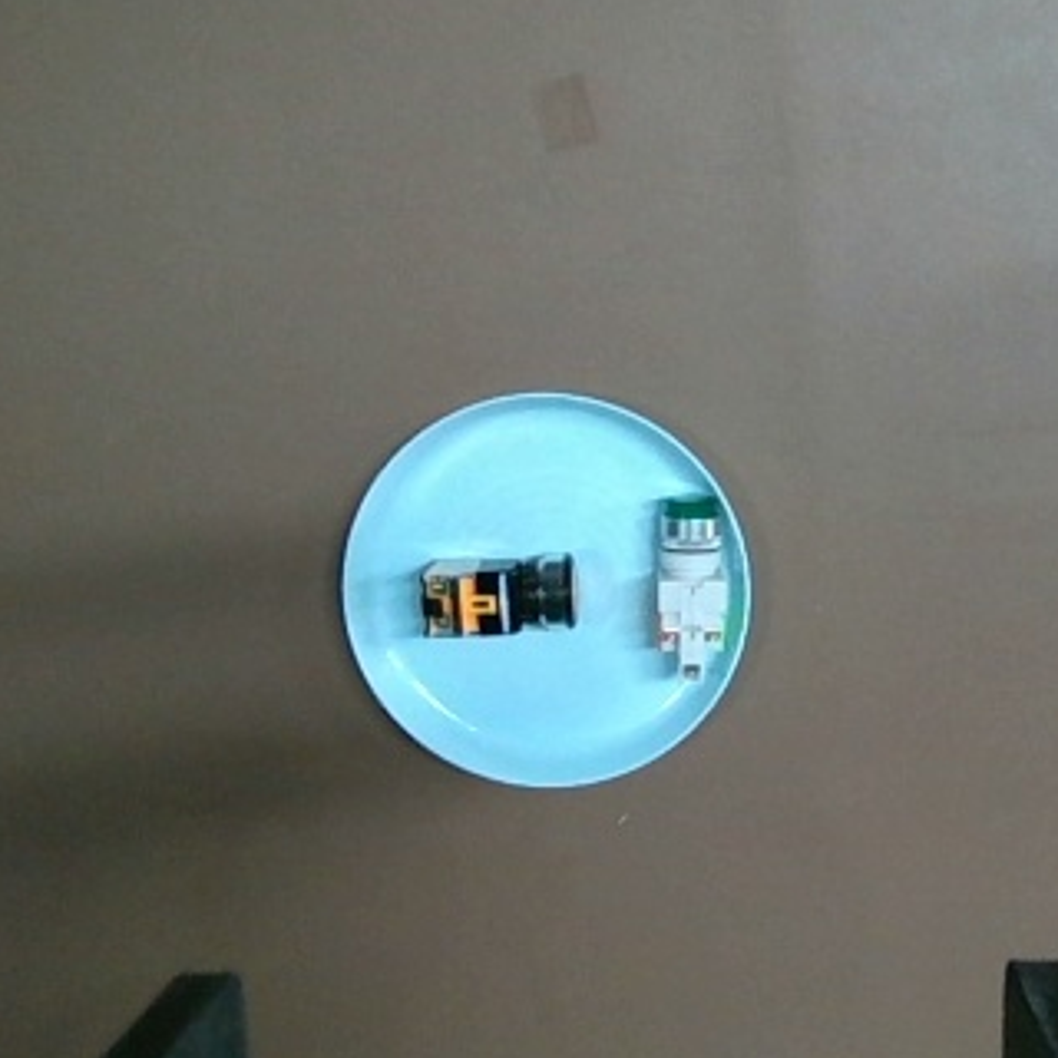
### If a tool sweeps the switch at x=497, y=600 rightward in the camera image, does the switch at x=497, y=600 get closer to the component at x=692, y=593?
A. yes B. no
A

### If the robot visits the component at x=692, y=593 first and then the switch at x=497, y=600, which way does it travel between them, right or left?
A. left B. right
A

